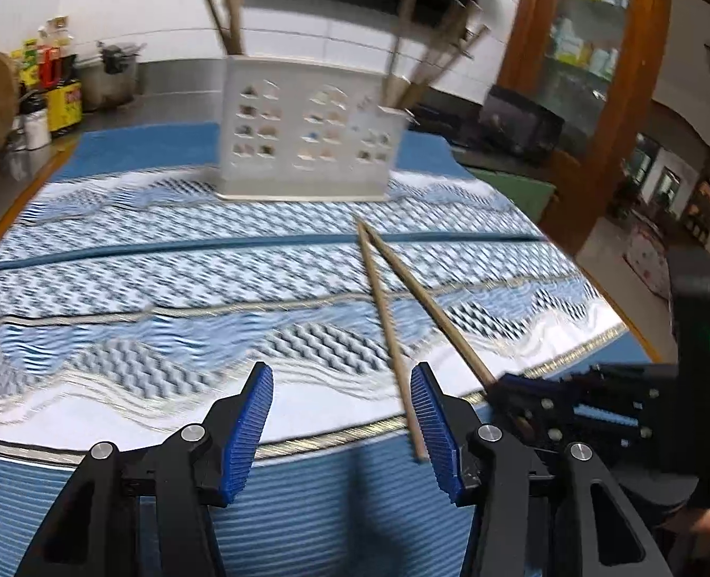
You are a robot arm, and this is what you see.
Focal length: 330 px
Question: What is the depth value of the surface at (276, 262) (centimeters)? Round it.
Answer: Approx. 25 cm.

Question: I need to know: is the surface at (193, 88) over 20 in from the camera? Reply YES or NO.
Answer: YES.

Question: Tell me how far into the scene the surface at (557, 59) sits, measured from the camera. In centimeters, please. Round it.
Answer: Approx. 96 cm.

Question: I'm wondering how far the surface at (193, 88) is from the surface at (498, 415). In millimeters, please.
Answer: Approx. 1157 mm.

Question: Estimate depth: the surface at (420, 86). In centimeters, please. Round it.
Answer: Approx. 28 cm.

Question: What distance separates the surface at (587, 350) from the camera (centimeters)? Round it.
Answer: Approx. 26 cm.

